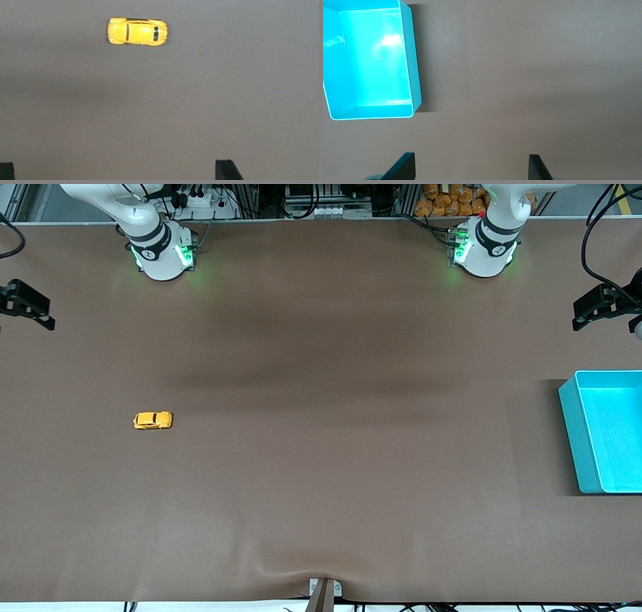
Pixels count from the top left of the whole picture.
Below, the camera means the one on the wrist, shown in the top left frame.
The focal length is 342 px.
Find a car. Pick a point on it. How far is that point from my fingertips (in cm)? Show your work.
Where the fingertips would meet: at (116, 166), depth: about 16.4 cm
Car: at (137, 32), depth: about 58.6 cm
Forward = object depth - fingertip depth = 58.6 - 16.4 = 42.2 cm
Right of the fingertips: about 0.8 cm
Down from the fingertips: about -7.6 cm
Total distance = sqrt(forward^2 + right^2 + down^2) = sqrt(42.2^2 + 0.8^2 + (-7.6)^2) = 42.9 cm
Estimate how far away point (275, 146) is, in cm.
64.4
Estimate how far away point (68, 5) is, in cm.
62.1
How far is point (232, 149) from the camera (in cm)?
64.7
